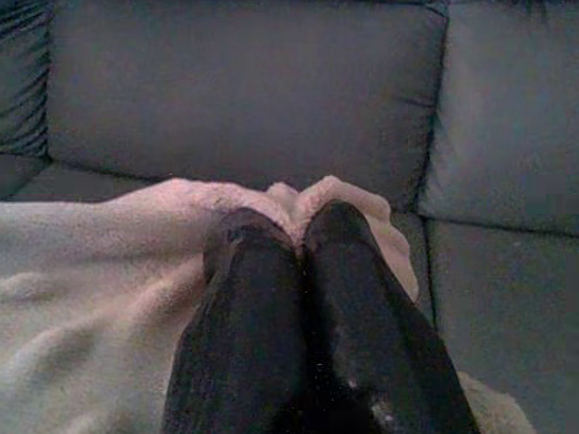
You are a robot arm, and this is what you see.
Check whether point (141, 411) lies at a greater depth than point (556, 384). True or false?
False.
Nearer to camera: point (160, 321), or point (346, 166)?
Point (160, 321).
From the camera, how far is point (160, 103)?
65.4 cm.
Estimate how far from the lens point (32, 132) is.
71.0 cm.
